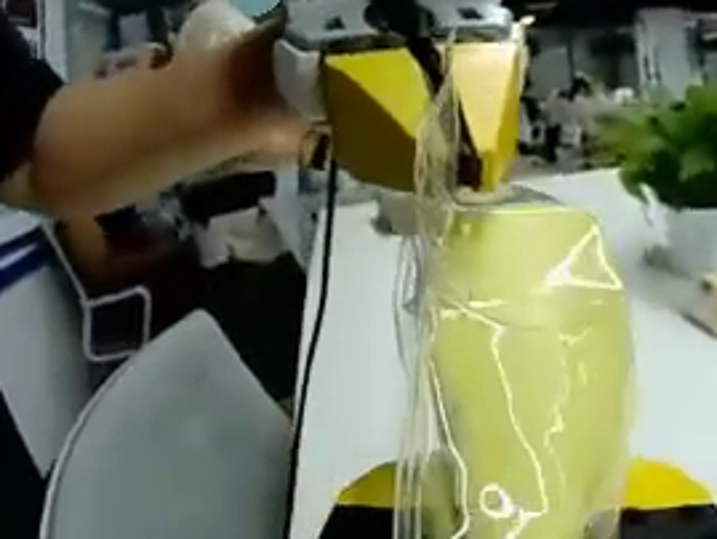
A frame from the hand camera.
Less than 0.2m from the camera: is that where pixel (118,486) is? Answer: no
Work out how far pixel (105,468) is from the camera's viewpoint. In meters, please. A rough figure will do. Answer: about 0.4m
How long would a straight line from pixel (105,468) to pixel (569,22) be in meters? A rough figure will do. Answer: about 5.3m
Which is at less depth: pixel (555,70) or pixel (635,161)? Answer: pixel (635,161)
